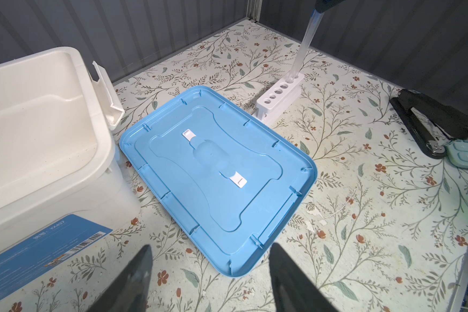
[request] In gripper-forward terms, how far away is the blue lid at 230,179 from the tips? In cm, please. A rough figure will do. Digits only.
[reply] 21
[request] Need the left-right offset of the blue label at 47,248 wrt the fingertips. In cm, please. A rough figure will do. Digits only. Use signs: + is right.
[reply] -19
[request] How far does the hand need to go straight ahead to be even with the white bin at 35,166? In cm, please. A rough figure will do. Digits only.
[reply] 24
